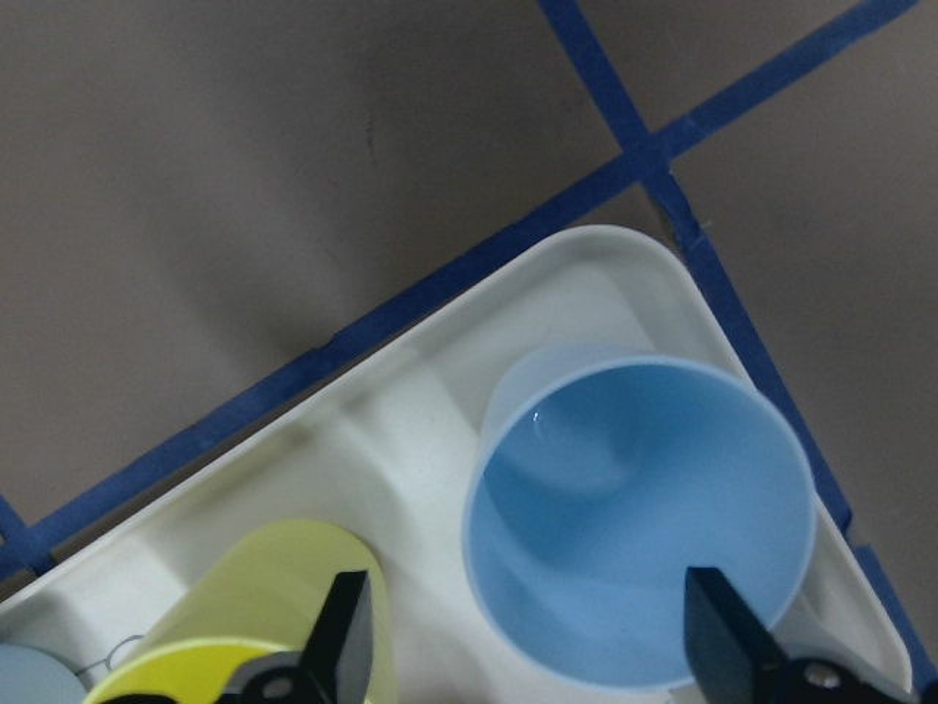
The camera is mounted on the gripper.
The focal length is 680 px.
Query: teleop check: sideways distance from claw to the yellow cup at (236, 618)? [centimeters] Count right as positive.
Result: -6.6
